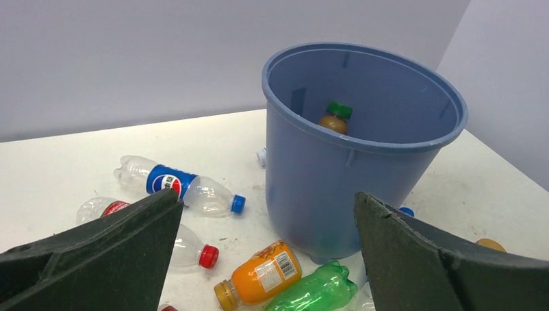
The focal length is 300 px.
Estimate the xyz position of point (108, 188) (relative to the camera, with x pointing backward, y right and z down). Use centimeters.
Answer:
(-55.2, -31.1, 6.1)

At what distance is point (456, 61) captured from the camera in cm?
86.5

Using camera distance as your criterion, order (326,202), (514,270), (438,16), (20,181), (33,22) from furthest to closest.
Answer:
(438,16) → (20,181) → (33,22) → (326,202) → (514,270)

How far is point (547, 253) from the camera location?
52.7 centimetres

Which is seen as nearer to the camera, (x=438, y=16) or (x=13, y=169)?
(x=13, y=169)

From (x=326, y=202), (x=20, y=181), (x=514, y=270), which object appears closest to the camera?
(x=514, y=270)

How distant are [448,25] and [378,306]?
94.8 cm

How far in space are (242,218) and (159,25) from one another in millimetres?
404

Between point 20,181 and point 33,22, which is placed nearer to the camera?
point 33,22

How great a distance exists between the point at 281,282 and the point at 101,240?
350 mm

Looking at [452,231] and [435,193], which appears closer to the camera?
[452,231]

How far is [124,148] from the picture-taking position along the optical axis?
0.634 metres

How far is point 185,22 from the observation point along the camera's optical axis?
1.944 ft

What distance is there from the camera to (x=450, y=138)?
28.8 centimetres

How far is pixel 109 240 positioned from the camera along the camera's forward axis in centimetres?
8.7

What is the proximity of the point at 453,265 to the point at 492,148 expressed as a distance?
36.49 inches

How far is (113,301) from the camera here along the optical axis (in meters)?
0.089

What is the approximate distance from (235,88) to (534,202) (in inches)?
27.95

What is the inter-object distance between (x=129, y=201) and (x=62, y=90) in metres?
0.276

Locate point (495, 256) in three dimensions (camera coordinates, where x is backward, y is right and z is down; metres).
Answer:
(-0.069, 0.052, 0.024)

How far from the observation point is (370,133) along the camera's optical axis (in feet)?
1.629

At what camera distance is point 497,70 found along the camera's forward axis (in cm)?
76.2

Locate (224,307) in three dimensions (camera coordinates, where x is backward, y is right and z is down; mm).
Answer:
(-387, -66, 201)
